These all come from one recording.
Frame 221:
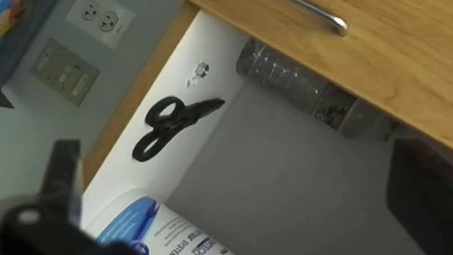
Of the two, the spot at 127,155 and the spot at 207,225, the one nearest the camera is the spot at 127,155.
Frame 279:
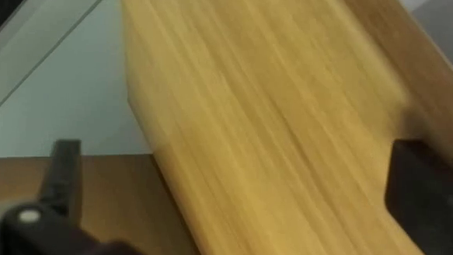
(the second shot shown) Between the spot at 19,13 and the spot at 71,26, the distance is 12.7 centimeters.
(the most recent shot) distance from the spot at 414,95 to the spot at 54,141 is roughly 113.3 centimeters
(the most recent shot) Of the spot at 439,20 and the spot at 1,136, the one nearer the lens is the spot at 439,20.
